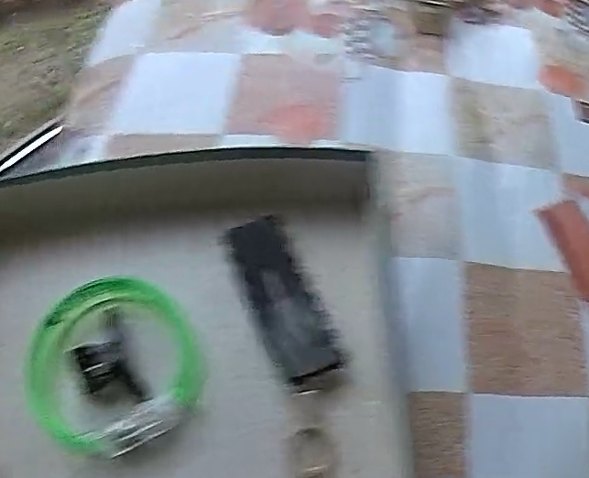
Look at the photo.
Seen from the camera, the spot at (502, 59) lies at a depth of 34.5 centimetres.
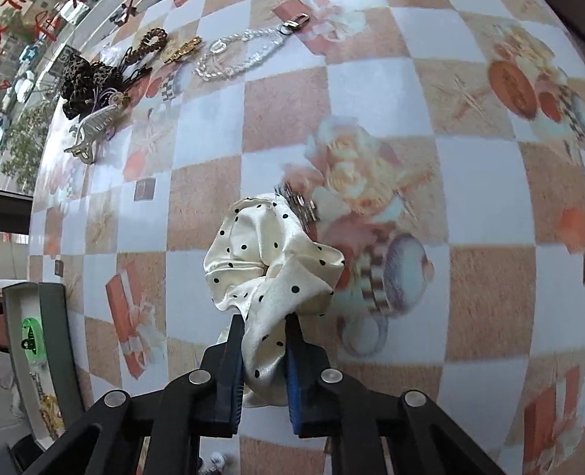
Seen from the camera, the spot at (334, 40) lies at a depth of 17.6 centimetres.
